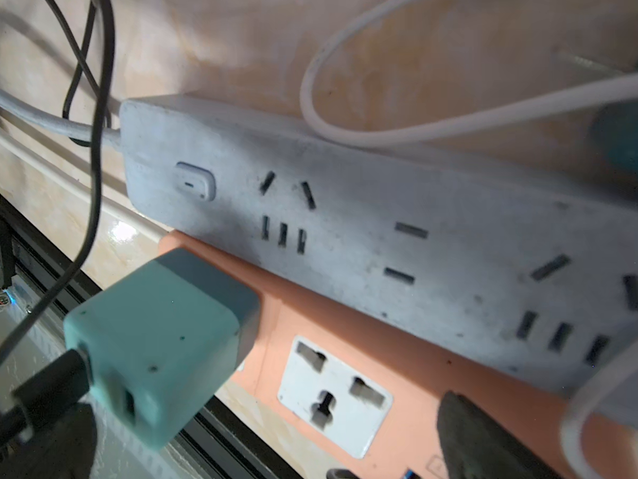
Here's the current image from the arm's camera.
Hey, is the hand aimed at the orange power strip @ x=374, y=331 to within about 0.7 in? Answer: nope
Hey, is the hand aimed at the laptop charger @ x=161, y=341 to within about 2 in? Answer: yep
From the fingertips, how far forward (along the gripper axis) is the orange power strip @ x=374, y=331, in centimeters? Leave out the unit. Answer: 2.3
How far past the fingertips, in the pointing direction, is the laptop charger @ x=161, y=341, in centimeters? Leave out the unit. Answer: 1.3
